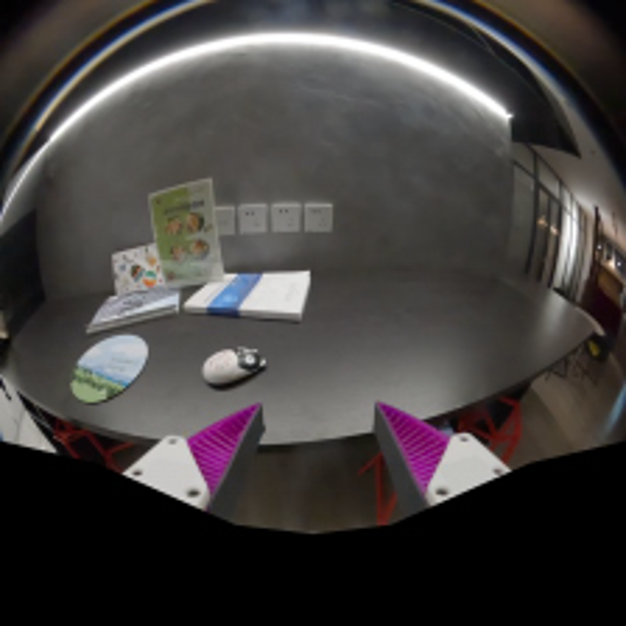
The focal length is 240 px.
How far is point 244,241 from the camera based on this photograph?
2.410ft

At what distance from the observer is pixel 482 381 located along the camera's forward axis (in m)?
0.35

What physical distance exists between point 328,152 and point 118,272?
2.643 ft

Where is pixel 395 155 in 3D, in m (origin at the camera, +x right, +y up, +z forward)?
(0.276, 0.529, 0.664)

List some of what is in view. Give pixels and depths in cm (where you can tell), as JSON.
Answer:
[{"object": "mouse", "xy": [233, 364], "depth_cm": 35.8}, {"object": "dark table", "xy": [420, 350], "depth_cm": 44.5}, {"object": "smaller leaflet", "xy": [138, 269], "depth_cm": 66.2}, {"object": "small printed booklet", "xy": [132, 308], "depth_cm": 54.9}, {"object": "bright curved light strip", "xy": [280, 40]}]

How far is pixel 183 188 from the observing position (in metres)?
0.55

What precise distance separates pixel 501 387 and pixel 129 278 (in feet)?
3.47

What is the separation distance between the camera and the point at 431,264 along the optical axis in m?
0.87

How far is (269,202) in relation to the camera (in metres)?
0.69

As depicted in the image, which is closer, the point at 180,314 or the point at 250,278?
the point at 180,314

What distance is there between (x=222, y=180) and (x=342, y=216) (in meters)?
0.40

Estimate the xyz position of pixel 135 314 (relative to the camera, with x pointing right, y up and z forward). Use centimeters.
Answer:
(-46.3, -0.6, 51.2)

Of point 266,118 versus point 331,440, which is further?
point 266,118

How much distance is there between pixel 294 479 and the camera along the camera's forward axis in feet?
3.55

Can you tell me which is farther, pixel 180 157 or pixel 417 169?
pixel 417 169

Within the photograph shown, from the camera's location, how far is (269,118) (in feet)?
1.84

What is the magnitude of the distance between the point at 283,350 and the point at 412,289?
0.49 m

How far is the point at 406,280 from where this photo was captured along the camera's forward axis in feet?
2.60
